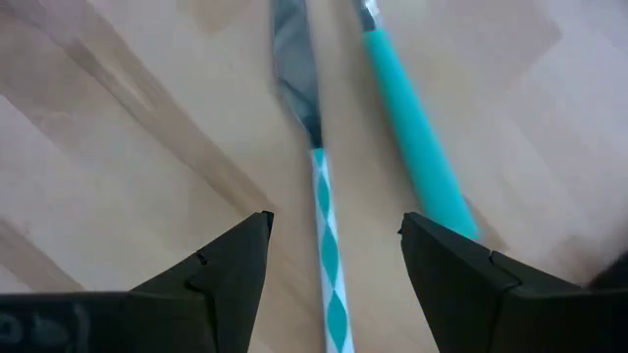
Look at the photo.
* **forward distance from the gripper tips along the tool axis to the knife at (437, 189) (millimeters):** 51
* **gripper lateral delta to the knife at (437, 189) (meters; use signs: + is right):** 0.052
